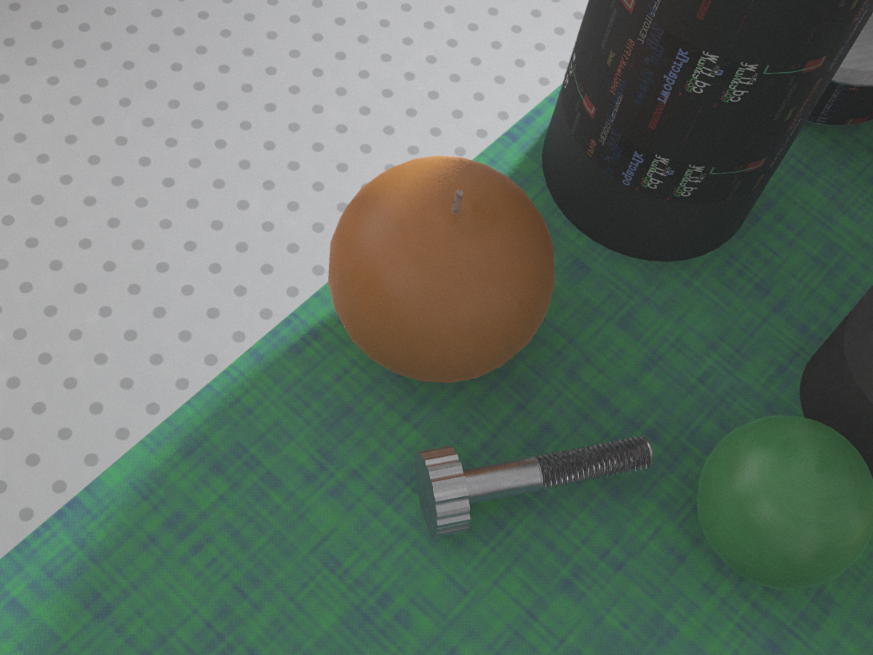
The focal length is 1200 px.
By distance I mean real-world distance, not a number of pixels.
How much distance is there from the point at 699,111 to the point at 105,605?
9.78 inches

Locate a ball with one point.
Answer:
[786, 502]

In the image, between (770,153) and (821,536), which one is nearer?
(821,536)

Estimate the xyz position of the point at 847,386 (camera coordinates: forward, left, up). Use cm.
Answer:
(41.1, -14.1, -2.0)

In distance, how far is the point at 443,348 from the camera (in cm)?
38.4

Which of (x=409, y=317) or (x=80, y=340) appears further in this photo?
(x=80, y=340)

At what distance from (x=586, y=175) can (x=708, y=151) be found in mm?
55

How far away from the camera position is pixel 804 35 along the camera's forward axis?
0.36 metres

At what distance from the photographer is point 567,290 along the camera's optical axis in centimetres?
45.7

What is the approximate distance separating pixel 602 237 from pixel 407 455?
0.390ft

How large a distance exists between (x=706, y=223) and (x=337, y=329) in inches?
5.63

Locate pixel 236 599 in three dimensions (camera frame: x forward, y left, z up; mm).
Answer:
(385, 64, -88)

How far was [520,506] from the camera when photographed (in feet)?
1.35

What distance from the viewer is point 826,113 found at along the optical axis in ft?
1.64

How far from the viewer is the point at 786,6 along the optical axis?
34.6 cm

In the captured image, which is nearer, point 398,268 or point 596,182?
point 398,268

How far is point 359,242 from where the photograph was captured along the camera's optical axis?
0.39 metres

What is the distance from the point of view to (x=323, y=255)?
1557 mm
